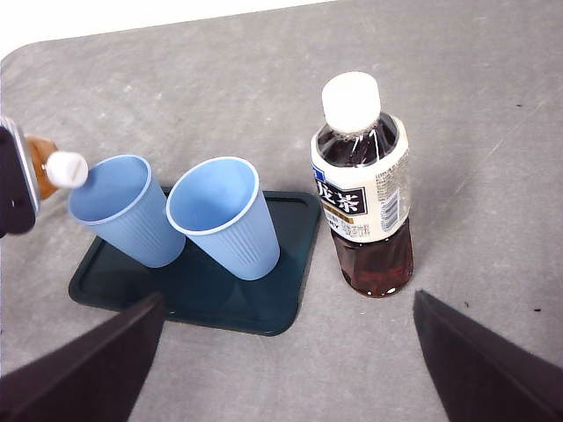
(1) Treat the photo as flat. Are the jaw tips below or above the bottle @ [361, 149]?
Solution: The jaw tips appear below the bottle @ [361, 149] in the photo.
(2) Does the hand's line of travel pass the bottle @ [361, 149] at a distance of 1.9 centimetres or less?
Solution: no
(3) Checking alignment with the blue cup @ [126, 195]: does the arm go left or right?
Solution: Going by the photo, left.
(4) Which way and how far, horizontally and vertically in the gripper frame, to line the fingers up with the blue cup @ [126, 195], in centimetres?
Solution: Go 16.7 centimetres left and 6.2 centimetres down.
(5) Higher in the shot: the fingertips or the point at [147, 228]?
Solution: The point at [147, 228] is higher in the shot.
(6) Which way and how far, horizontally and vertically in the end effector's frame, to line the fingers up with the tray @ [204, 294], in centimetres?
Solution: Shift 8.5 centimetres left and 15.2 centimetres down.
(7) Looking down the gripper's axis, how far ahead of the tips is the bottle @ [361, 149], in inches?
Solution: Close to 4.7 inches.
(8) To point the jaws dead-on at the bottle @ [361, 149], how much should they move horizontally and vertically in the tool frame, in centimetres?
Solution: Go 4.1 centimetres right and 2.3 centimetres up.
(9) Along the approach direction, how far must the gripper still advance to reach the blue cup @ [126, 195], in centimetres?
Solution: About 28.2 centimetres.
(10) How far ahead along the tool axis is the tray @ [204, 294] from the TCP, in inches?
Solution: Approx. 9.3 inches.
